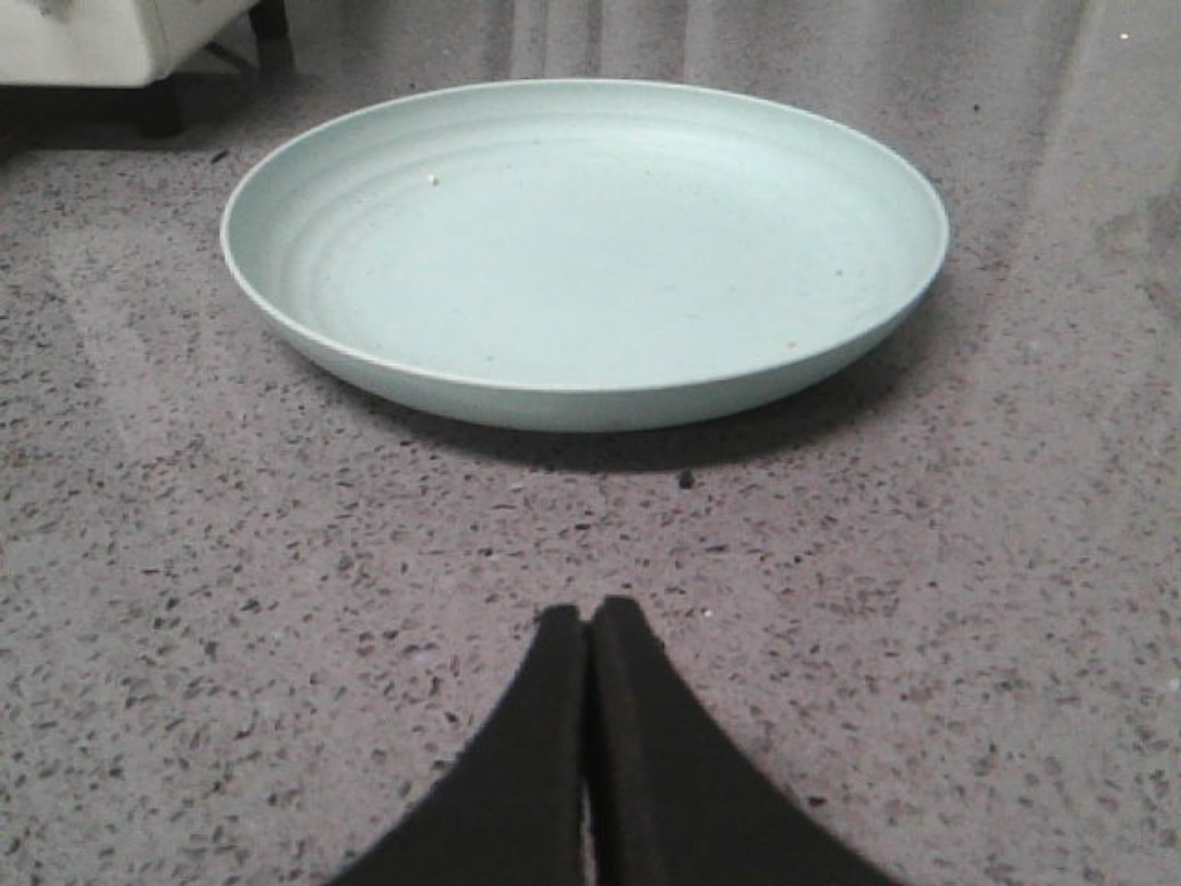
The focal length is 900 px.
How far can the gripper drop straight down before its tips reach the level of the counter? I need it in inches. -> 1.4
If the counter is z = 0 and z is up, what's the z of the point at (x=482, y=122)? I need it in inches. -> 0.7
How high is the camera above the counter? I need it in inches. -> 5.2
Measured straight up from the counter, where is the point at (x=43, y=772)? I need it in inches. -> 0.0
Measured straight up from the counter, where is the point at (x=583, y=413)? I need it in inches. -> 0.8
